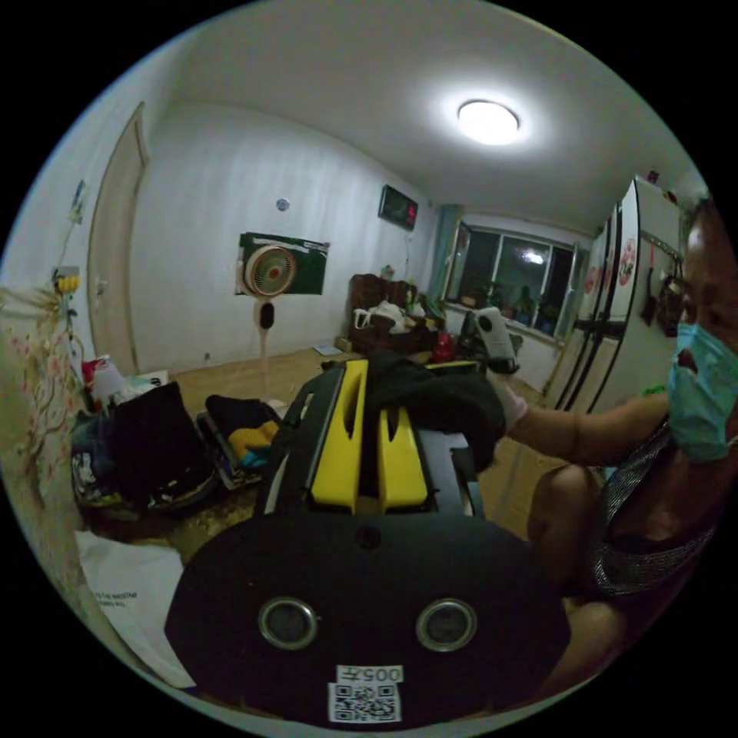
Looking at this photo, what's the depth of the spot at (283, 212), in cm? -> 239.2
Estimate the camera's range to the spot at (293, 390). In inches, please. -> 96.7
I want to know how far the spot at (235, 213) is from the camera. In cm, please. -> 197.5
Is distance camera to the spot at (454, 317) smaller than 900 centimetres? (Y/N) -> Y.
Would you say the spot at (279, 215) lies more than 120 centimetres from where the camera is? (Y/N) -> Y.
